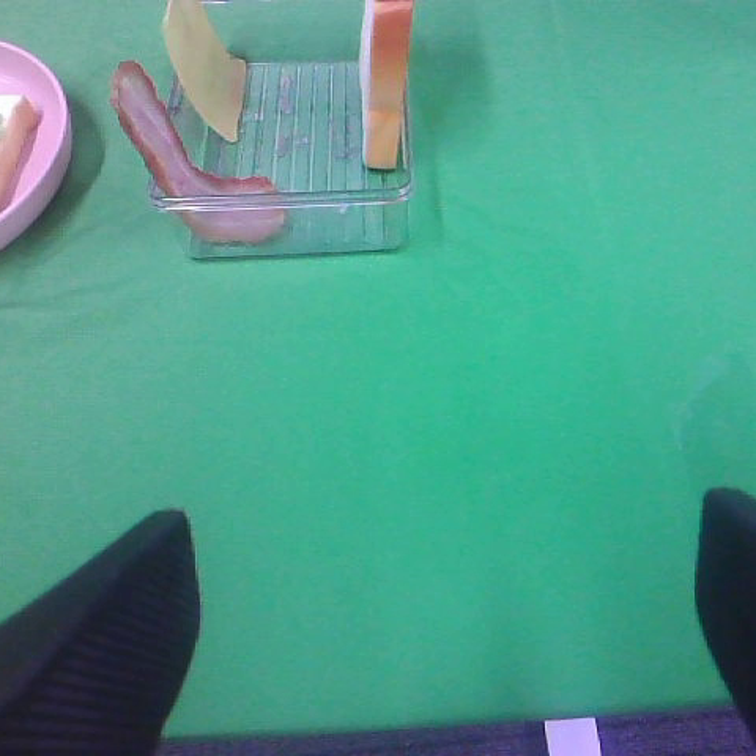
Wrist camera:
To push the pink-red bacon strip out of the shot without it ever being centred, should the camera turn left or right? right
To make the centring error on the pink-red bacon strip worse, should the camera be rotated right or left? right
